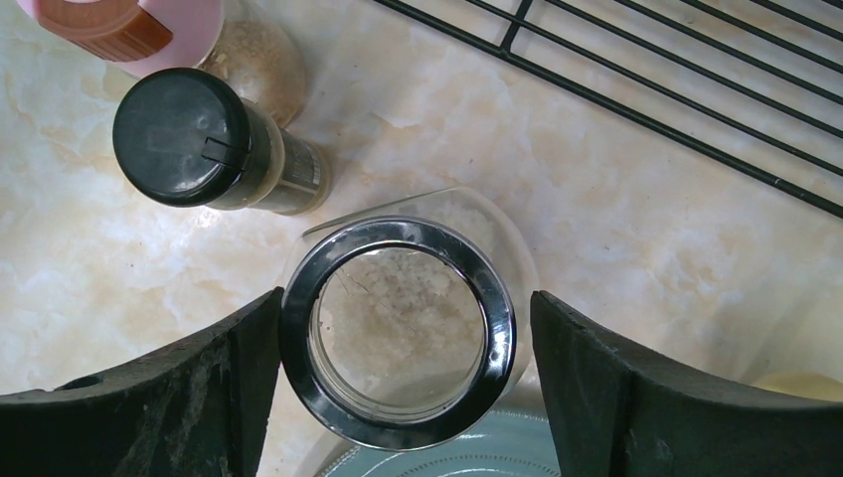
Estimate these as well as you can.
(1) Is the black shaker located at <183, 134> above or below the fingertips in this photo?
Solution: Above.
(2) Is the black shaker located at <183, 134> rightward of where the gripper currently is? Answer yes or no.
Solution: No.
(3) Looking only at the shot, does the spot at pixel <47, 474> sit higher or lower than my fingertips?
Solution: Lower.
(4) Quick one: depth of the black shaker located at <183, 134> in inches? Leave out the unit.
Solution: 4.8
